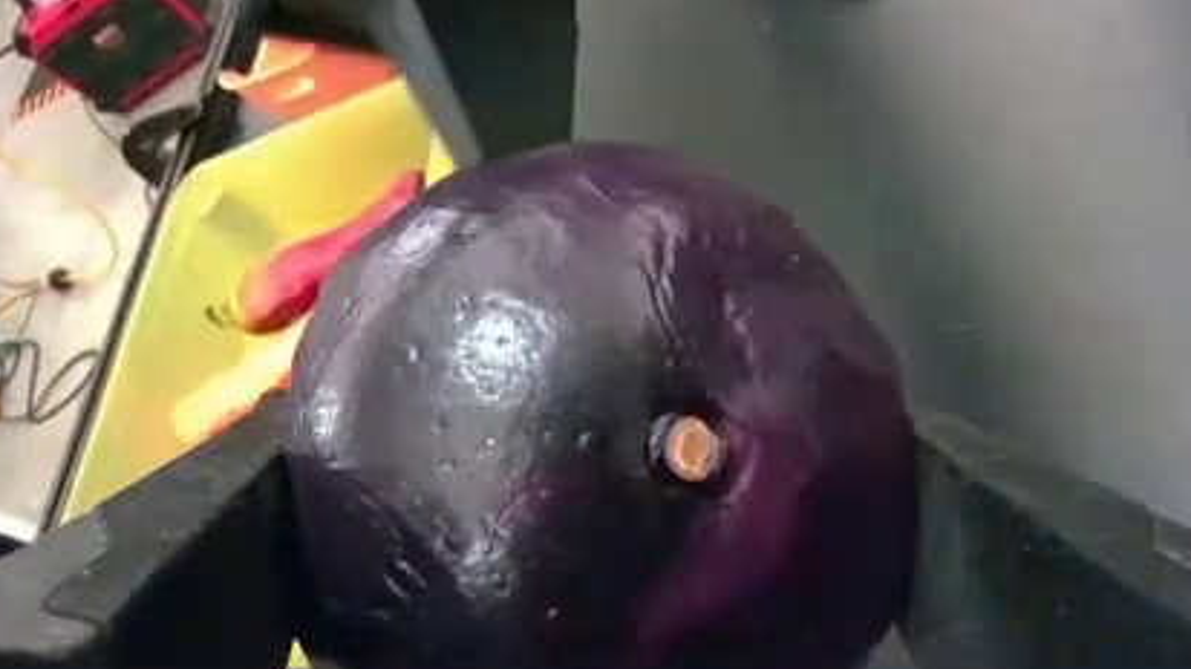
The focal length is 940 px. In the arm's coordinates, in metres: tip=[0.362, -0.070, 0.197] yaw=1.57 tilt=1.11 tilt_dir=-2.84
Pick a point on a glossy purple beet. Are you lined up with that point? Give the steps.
Glossy purple beet: pixel (604, 462)
Spot straight below the gripper: (593, 434)
Error right in the image ≈ 0.011 m
Error up in the image ≈ -0.016 m
Image right, in the arm's axes = (cos(yaw), sin(yaw)) = (cos(1.57), sin(1.57)) = (0.001, 1.000)
Image up, in the arm's axes = (-sin(yaw), cos(yaw)) = (-1.000, 0.001)
Move = error right × image right + error up × image up = 0.011 × (0.001, 1.000) + (-0.016) × (-1.000, 0.001) = (0.016, 0.011) m
Goal = tip + move = (0.362, -0.070) + (0.016, 0.011) = (0.378, -0.059) m
Distance to move = √(0.016² + 0.011²) = 0.019 m
Lined up (within 0.02 m)? 0.019 < 0.02, so yes
